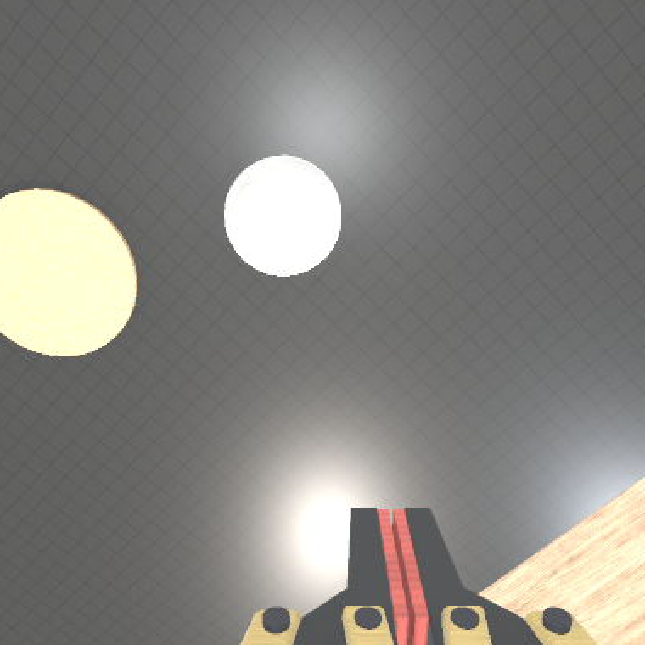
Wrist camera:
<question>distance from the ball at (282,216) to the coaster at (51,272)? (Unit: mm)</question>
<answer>147 millimeters.</answer>
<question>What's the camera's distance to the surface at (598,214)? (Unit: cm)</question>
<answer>33.8 centimeters.</answer>
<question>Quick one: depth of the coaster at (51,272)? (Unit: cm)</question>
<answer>34.8 centimeters.</answer>
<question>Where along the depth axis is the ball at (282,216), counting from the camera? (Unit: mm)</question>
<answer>284 millimeters.</answer>
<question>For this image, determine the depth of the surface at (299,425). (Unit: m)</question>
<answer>0.380 meters.</answer>
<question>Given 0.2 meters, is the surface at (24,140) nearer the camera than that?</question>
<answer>No.</answer>
